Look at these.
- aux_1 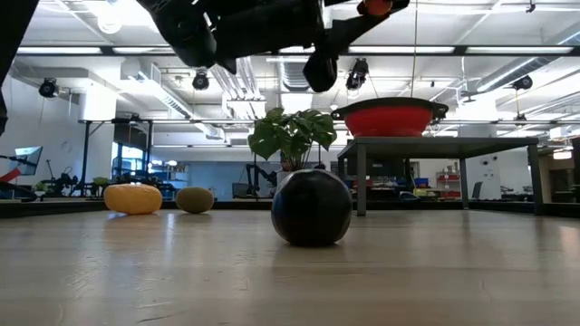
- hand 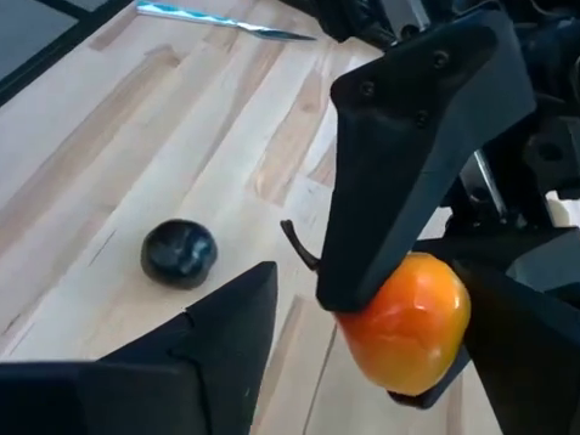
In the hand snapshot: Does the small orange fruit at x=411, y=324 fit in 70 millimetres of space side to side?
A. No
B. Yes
B
